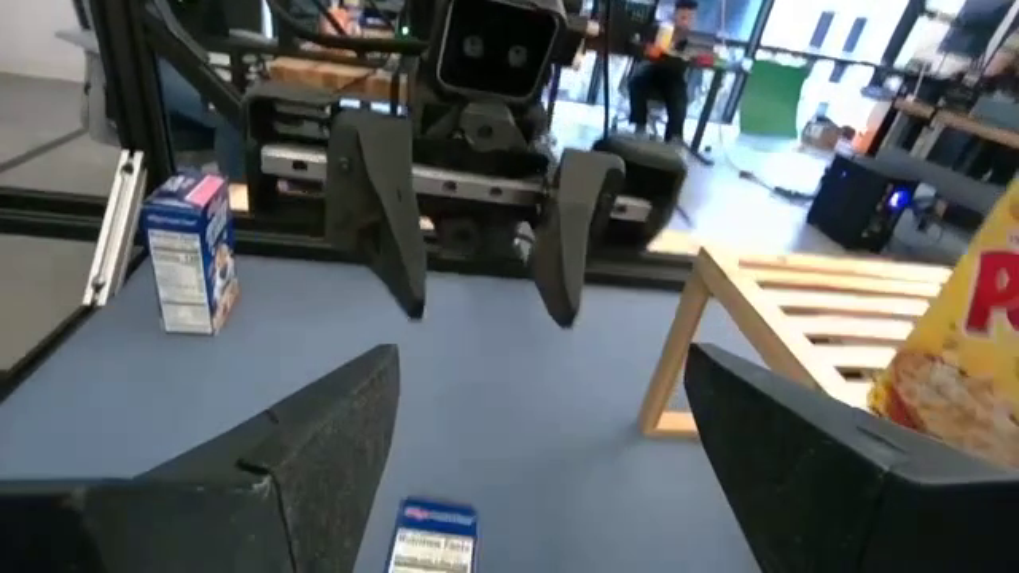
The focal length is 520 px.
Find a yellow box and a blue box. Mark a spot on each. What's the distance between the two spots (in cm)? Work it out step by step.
Yellow box: at (946, 389), depth ≈ 18.8 cm
Blue box: at (185, 209), depth ≈ 37.7 cm
Gap in the image plane ≈ 40.9 cm
Depth gap = 37.7 − 18.8 = 18.9 cm
Total distance = √(gap in the image plane² + depth gap²) = √(40.9² + 18.9²) = 45.1 cm
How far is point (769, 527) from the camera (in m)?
0.079
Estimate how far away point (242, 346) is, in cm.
43.5
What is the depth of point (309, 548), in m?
0.068
